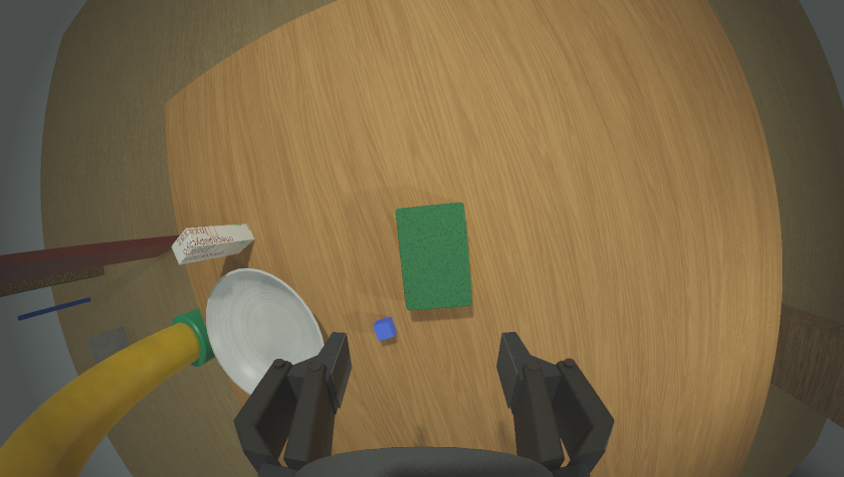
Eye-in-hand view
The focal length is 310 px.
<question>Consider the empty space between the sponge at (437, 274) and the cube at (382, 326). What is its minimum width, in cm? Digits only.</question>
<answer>3.0</answer>
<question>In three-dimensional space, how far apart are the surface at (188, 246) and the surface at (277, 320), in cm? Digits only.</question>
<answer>15.9</answer>
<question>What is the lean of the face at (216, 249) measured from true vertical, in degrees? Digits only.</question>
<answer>0</answer>
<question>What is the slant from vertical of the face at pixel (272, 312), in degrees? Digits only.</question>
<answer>90</answer>
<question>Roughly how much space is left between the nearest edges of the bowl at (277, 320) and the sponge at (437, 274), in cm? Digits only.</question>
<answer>10.1</answer>
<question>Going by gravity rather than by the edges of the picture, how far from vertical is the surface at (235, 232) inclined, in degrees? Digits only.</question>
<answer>0</answer>
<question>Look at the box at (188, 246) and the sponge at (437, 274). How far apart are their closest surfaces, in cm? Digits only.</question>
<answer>19.9</answer>
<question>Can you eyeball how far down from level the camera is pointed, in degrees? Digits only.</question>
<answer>83</answer>
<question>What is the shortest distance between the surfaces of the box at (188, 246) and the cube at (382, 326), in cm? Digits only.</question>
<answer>19.3</answer>
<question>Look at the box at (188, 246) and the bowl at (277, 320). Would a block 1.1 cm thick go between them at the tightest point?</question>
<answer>Yes</answer>
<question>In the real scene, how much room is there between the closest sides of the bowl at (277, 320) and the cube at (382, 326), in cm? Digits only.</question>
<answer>5.9</answer>
